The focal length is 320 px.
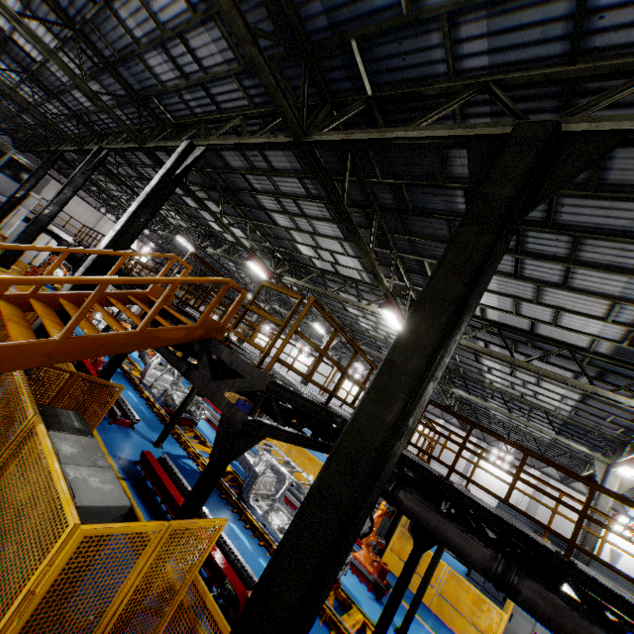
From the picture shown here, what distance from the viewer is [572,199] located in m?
5.21

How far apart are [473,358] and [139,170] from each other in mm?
19534

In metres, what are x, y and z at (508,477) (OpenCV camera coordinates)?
(15.84, 13.30, 26.19)

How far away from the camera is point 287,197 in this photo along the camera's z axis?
10.4 m

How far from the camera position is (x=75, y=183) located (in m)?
12.7

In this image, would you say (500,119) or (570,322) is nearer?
(500,119)

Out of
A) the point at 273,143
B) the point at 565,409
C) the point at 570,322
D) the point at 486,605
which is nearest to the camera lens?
the point at 273,143

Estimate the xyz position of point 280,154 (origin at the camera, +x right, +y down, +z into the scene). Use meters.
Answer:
(-0.98, -4.42, 8.60)

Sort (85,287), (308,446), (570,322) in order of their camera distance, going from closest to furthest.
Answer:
(308,446) < (85,287) < (570,322)

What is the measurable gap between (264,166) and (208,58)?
9.96ft

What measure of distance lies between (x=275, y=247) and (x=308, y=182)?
6.83 metres

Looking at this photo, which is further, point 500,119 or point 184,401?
point 184,401

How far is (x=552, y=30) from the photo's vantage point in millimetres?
3590

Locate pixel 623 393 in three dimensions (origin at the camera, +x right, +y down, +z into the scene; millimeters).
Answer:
(9475, 2373, 9797)

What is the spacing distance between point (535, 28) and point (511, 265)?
483 centimetres

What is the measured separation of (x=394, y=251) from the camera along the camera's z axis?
9453 mm

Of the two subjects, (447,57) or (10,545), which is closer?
(10,545)

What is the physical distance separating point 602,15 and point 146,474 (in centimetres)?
1140

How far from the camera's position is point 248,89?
23.4 ft

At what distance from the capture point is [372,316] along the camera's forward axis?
16922 mm

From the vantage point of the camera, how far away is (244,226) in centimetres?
1574

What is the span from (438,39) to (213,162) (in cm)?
906

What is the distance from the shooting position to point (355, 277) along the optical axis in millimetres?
13625
